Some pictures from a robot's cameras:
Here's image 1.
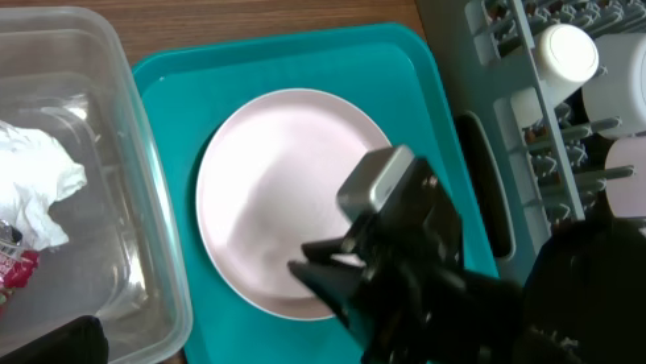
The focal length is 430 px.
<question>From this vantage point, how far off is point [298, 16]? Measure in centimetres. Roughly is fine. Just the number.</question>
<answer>39</answer>
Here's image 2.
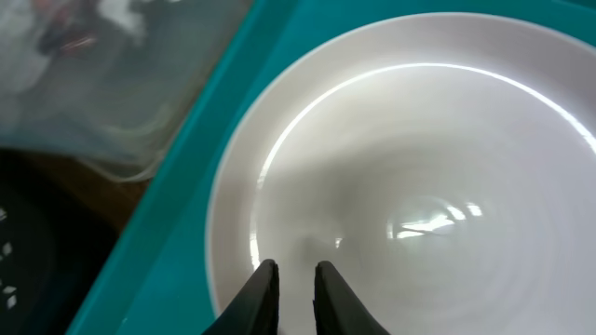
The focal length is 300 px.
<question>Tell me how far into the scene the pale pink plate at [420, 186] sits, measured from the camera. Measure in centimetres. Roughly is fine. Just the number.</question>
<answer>14</answer>
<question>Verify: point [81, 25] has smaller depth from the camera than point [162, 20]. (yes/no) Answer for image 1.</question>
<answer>Yes.</answer>
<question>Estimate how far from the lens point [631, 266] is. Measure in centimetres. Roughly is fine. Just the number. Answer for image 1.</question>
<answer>14</answer>
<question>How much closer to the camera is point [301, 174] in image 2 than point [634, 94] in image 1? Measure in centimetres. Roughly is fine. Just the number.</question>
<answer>29</answer>
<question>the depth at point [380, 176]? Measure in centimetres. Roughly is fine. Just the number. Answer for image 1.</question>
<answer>20</answer>
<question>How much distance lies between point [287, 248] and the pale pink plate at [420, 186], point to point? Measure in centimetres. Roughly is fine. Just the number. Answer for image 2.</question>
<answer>7</answer>
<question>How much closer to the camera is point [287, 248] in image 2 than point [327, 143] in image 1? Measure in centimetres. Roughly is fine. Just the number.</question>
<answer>24</answer>
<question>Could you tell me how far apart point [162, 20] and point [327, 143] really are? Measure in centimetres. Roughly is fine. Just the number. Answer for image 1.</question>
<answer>17</answer>
